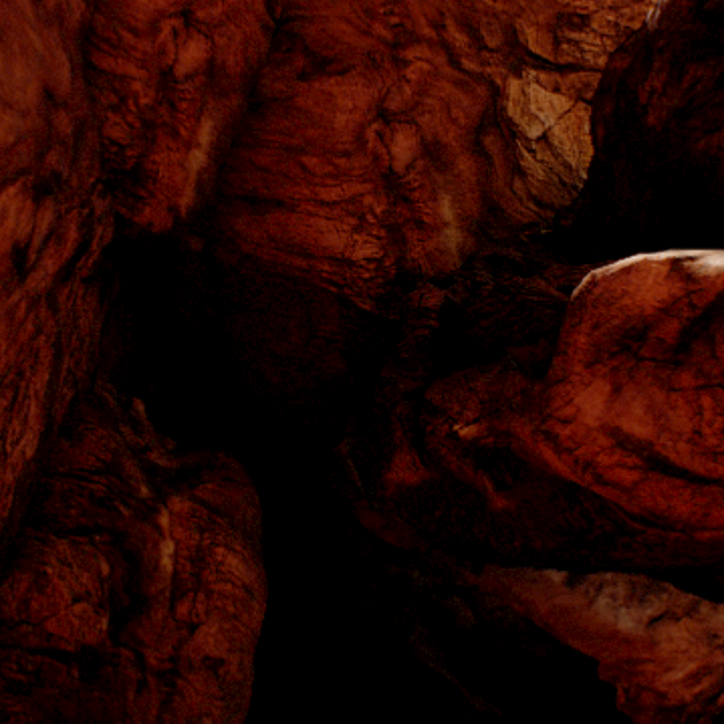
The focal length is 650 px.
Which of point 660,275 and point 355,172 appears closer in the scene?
point 660,275

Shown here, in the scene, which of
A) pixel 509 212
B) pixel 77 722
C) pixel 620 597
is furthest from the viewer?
pixel 509 212

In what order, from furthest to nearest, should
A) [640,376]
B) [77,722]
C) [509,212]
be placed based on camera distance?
[509,212] → [77,722] → [640,376]

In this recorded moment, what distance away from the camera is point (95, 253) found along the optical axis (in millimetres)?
13457

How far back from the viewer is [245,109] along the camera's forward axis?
47.4ft

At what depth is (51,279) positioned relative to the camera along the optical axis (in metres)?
11.6

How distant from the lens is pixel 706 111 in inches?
389

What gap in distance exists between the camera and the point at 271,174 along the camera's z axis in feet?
47.4

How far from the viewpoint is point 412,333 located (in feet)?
41.8

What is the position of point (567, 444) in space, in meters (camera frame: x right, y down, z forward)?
(2.59, 1.01, 8.47)

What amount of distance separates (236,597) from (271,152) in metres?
9.64

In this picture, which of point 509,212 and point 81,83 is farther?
point 509,212

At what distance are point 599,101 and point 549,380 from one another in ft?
24.9

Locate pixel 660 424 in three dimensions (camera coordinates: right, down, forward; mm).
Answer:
(3523, 699, 7950)

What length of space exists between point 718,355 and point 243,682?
11121 mm

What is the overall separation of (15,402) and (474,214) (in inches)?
419

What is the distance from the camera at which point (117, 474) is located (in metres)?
13.4

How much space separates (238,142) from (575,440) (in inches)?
411

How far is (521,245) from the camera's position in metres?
16.2

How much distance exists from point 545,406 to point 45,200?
28.2 feet

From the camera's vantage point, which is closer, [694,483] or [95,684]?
[694,483]

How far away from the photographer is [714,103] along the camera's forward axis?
31.8 ft

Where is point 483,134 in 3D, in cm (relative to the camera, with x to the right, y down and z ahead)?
(285, -545, 1501)
